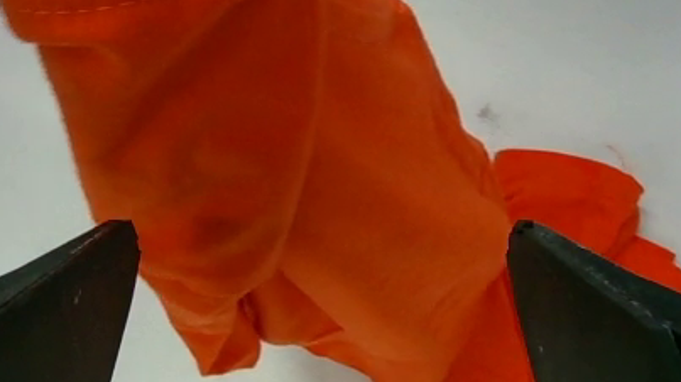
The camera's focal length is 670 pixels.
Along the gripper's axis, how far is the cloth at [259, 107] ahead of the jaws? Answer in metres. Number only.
0.015
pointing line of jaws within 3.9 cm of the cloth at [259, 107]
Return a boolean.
True
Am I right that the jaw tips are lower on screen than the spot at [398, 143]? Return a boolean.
True
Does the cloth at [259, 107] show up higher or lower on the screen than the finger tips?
Higher
